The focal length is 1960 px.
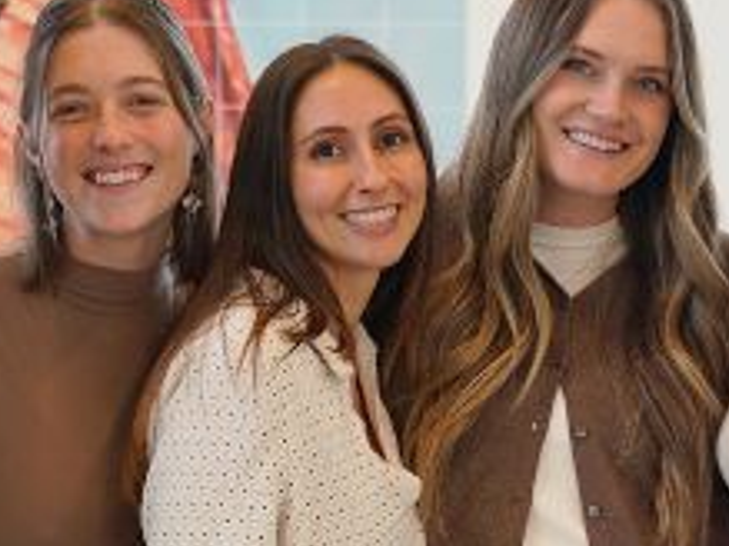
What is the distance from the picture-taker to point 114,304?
2181 mm

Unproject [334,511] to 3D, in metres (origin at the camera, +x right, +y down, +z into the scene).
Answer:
(-0.03, 0.23, 1.94)

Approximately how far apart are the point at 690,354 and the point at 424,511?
347 millimetres

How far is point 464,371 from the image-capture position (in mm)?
2152

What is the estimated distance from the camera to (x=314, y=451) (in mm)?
1932

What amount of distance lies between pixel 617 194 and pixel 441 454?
0.39 meters

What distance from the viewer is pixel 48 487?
2085 mm

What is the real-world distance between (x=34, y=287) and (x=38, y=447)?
18cm

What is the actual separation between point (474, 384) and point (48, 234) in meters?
0.49

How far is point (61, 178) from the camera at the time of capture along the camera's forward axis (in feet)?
7.12

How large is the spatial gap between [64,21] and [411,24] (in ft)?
7.56

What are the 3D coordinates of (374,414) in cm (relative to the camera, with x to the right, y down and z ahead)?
(1, 15, 206)

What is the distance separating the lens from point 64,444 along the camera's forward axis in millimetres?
2096

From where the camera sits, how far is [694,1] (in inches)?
170

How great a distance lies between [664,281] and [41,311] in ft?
2.25

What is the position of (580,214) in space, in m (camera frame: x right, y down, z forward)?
(0.25, -0.07, 2.25)

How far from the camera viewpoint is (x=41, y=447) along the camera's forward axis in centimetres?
209

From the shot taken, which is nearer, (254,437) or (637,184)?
(254,437)

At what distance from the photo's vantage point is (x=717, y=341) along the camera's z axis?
217cm
